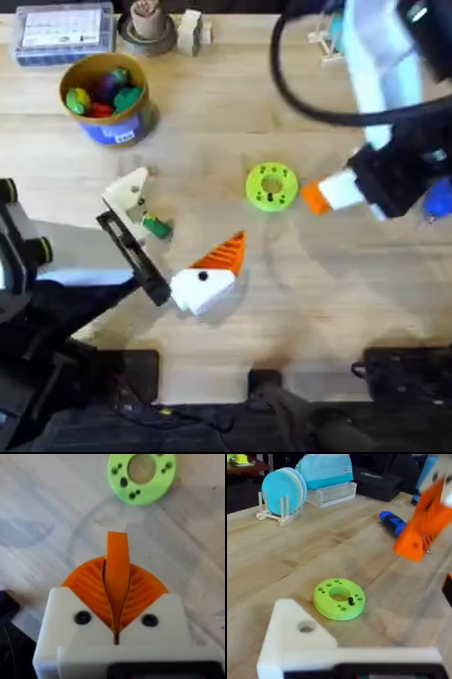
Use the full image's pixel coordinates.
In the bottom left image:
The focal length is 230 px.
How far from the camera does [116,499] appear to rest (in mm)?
328

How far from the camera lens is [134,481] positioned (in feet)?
1.028

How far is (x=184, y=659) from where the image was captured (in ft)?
0.372

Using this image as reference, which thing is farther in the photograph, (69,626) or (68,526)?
(68,526)

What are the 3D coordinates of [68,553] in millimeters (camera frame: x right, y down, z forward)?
(-70, -21, 361)

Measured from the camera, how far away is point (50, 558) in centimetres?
36.7

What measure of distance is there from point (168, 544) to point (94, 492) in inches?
5.22

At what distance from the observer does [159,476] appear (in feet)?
0.967

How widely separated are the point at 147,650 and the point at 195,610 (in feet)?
0.924

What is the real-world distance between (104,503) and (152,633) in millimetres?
239

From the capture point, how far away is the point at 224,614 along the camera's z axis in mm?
371

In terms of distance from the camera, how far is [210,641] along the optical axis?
0.388m

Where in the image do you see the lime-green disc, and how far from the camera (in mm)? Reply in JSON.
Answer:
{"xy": [142, 476], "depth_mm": 311}

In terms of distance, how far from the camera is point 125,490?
0.999ft

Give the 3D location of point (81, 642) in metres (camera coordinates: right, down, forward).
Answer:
(-0.017, 0.043, 0.129)

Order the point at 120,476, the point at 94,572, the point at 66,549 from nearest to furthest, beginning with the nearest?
1. the point at 94,572
2. the point at 120,476
3. the point at 66,549

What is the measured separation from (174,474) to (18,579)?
0.950 ft

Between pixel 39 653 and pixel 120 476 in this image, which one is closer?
pixel 39 653
